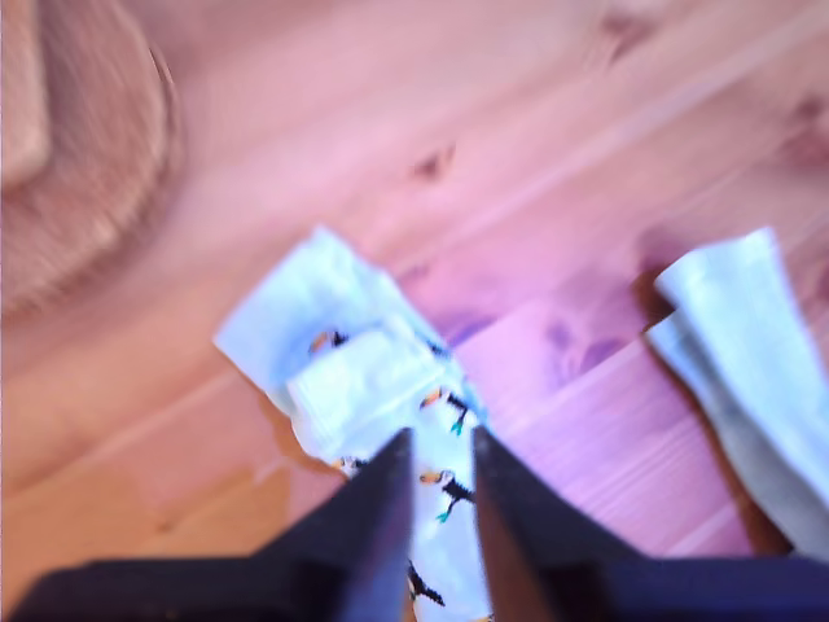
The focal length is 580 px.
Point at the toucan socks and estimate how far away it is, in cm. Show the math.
Pixel: (376, 415)
Endpoints: (341, 469), (465, 378)
Size in the image = √((465 − 341)² + (469 − 378)²) = 154 px
True size ≈ 7.4 cm
Depth = focal length × true size / size in the image = 580 × 7.4 / 154 = 27.9 cm
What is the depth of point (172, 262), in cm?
28.9
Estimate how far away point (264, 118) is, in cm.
31.0
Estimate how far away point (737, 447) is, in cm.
29.3
